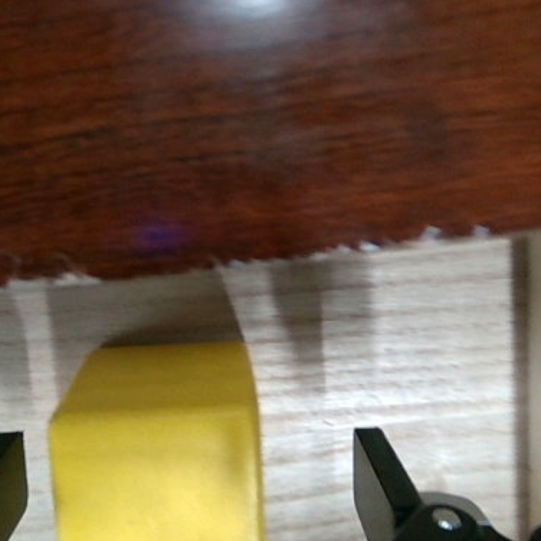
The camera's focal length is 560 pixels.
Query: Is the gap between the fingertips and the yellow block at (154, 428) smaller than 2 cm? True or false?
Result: false
